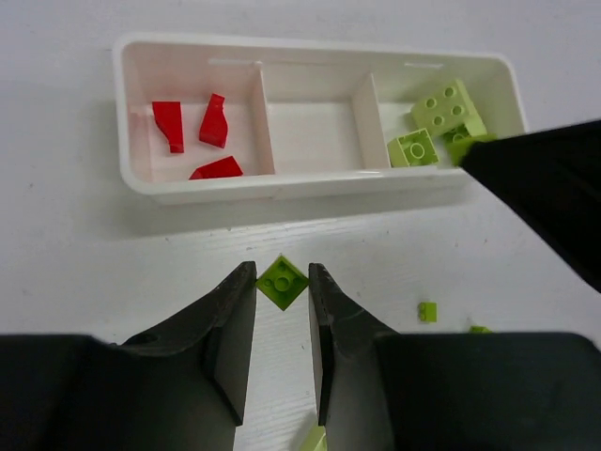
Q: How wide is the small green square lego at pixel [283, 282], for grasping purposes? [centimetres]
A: The estimated width of the small green square lego at pixel [283, 282] is 1.6 cm.
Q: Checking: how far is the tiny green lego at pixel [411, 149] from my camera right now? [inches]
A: The z-distance from the camera to the tiny green lego at pixel [411, 149] is 11.8 in.
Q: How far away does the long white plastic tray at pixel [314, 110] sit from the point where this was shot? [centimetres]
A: Seen from the camera, the long white plastic tray at pixel [314, 110] lies at a depth of 30.2 cm.
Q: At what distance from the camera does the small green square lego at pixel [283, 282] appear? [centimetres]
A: The distance from the camera to the small green square lego at pixel [283, 282] is 14.5 cm.
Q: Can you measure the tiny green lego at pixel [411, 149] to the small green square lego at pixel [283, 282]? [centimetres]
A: The small green square lego at pixel [283, 282] lies at a distance from the tiny green lego at pixel [411, 149] of about 20.1 cm.
